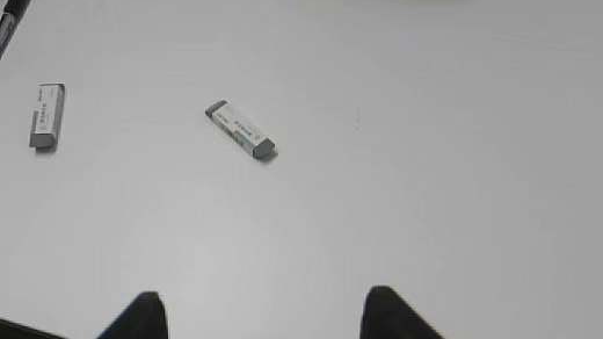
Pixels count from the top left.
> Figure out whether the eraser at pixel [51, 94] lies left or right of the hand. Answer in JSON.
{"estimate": "left"}
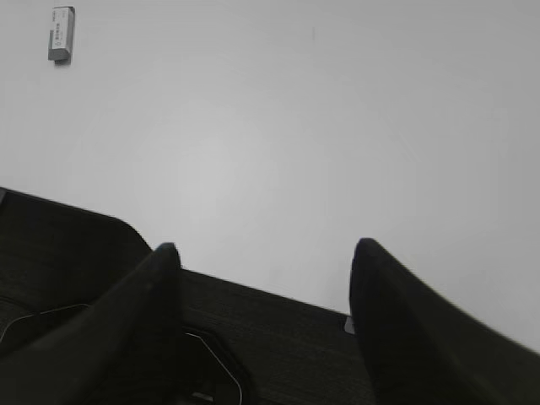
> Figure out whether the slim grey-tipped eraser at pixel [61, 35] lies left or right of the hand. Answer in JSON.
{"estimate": "left"}
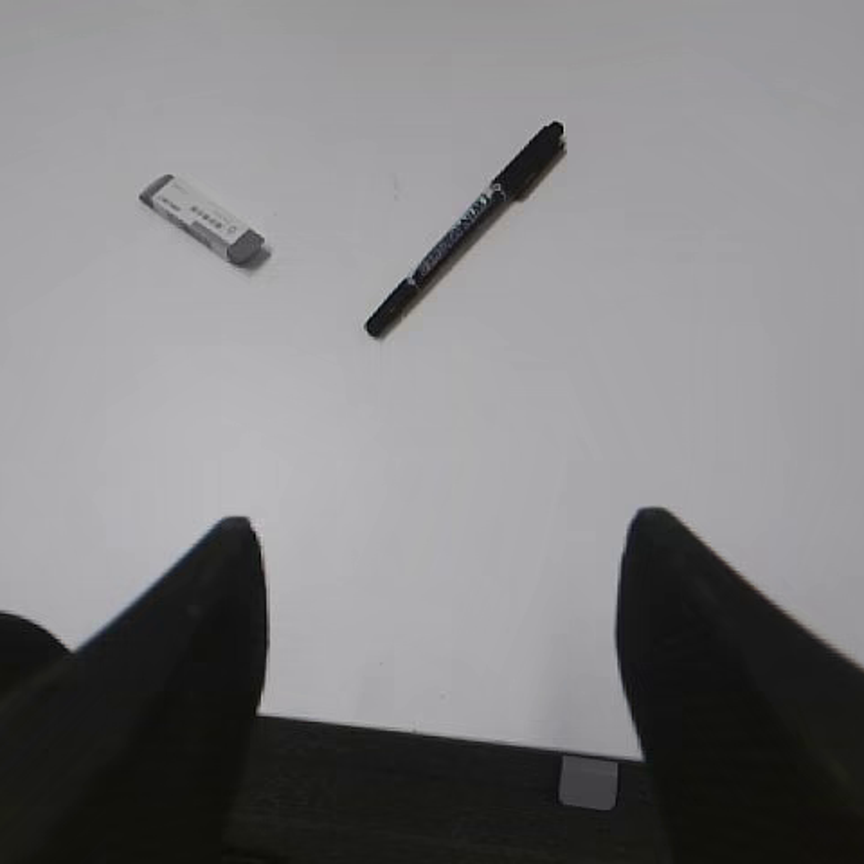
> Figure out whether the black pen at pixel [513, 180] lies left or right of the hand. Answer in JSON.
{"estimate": "right"}
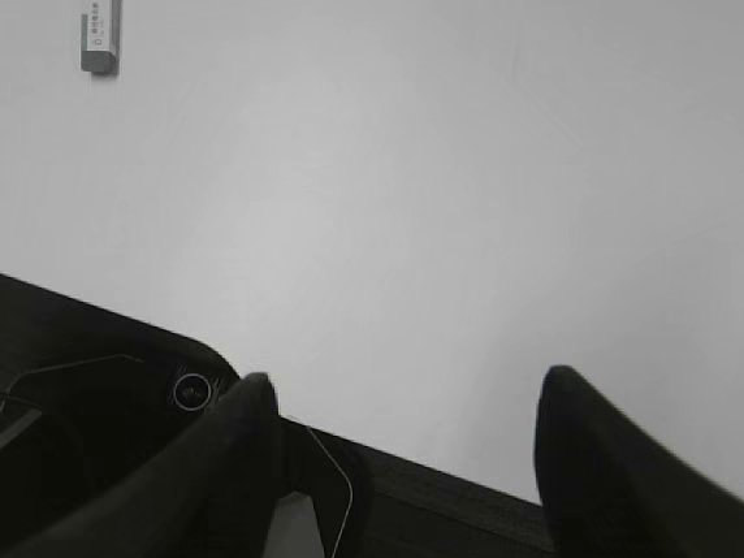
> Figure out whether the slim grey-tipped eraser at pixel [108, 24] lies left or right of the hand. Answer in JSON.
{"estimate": "left"}
